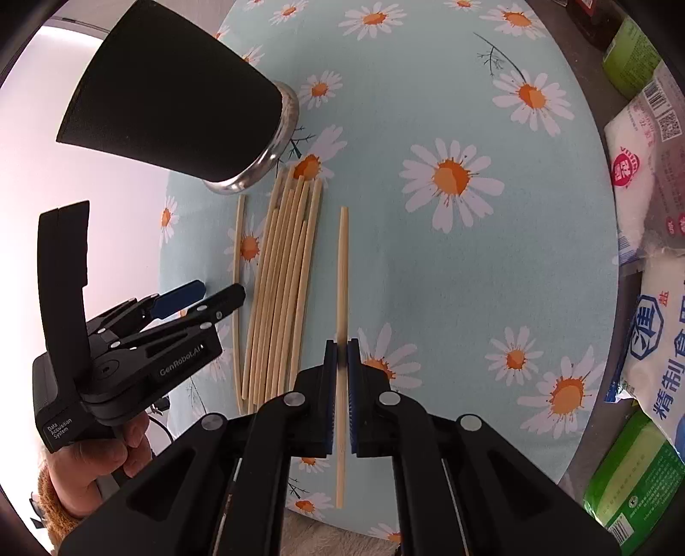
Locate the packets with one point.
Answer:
(655, 299)

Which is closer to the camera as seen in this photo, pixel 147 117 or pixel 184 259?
pixel 147 117

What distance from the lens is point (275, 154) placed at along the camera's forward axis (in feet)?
0.604

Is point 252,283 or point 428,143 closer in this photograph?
point 428,143

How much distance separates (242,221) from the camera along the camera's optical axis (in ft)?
0.662

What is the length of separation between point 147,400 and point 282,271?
0.406 feet

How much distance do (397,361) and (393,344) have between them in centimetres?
1.2

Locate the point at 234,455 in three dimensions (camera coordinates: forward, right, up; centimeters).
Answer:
(6.4, -3.2, -5.2)

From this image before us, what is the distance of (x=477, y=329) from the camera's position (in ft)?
0.451

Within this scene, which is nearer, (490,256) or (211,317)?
(490,256)

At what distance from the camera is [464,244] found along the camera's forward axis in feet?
0.456

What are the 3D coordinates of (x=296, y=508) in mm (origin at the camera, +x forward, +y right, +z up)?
(198, -45, -234)

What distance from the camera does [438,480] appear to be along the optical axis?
4.6cm

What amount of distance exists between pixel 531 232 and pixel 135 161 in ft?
5.067

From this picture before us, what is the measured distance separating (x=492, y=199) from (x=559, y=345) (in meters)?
0.099

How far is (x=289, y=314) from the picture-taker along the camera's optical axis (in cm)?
18.3

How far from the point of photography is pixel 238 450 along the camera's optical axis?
64 mm

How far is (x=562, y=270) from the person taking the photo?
114 millimetres
